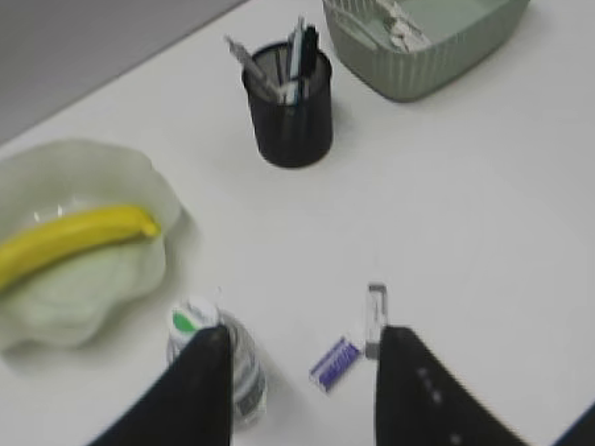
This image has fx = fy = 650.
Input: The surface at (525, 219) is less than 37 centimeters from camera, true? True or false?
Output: False
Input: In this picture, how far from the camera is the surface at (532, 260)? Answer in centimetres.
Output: 57.7 centimeters
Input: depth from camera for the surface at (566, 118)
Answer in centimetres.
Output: 65.2 centimeters
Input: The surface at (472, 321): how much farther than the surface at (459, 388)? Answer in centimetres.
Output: 45.7 centimeters
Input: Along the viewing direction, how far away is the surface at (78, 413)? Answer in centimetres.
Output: 53.4 centimeters
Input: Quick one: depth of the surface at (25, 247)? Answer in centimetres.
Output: 57.0 centimeters
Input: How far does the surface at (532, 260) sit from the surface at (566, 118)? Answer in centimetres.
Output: 16.8 centimeters
